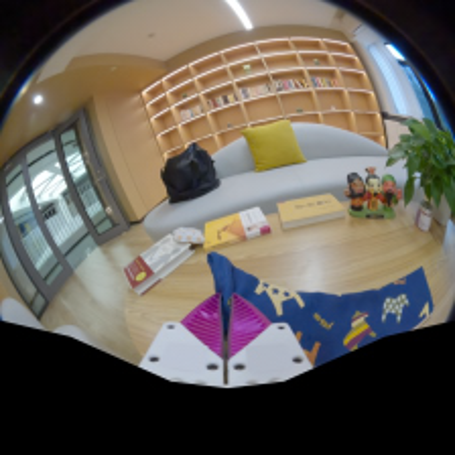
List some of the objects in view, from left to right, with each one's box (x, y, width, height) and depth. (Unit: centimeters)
- red and white book: [124, 234, 71, 61]; 48.0 cm
- light gray sofa: [144, 124, 262, 118]; 117.4 cm
- black bag: [160, 142, 59, 61]; 107.8 cm
- yellow book: [203, 207, 67, 45]; 54.9 cm
- yellow pillow: [242, 120, 65, 51]; 120.2 cm
- yellow book: [278, 193, 67, 37]; 49.0 cm
- colorful figurine: [343, 173, 23, 38]; 40.0 cm
- colorful figurine: [366, 167, 16, 44]; 36.9 cm

